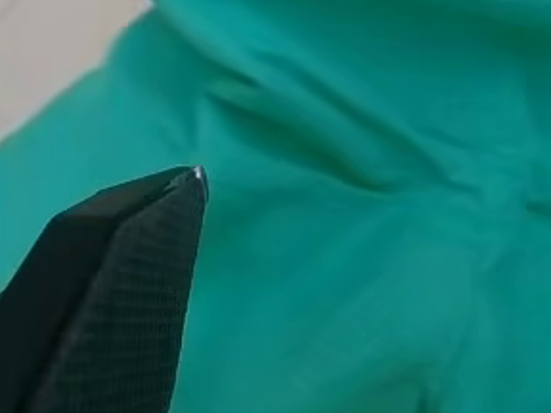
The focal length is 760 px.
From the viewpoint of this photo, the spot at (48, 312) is 7.1 cm away.
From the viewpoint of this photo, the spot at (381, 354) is 21.9 cm away.
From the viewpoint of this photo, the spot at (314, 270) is 23.5 cm away.
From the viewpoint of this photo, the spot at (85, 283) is 7.3 cm away.
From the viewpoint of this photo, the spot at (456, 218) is 24.3 cm away.
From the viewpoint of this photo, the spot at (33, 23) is 36.9 cm away.
